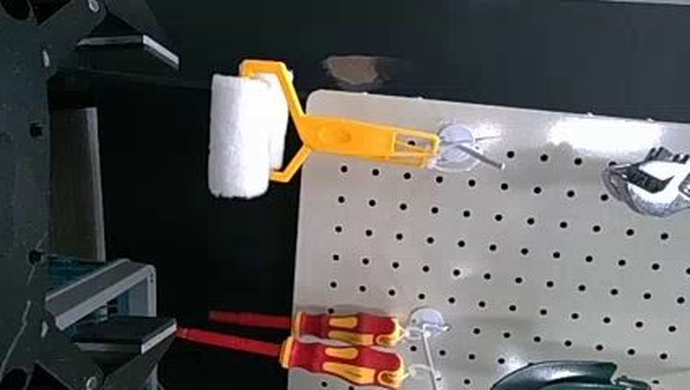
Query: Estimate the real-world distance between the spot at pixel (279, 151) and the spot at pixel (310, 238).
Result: My estimate is 101 millimeters.
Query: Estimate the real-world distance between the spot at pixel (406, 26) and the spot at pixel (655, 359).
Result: My estimate is 400 millimeters.
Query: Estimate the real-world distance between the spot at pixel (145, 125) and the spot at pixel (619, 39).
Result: My estimate is 483 millimeters.
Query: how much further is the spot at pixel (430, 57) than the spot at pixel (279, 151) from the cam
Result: It's 60 millimeters farther away.
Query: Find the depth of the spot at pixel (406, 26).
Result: 340 millimeters, roughly.
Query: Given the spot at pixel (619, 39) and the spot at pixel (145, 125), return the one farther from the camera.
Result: The spot at pixel (145, 125) is the farther one.
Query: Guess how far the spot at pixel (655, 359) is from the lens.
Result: The depth is 334 millimeters.
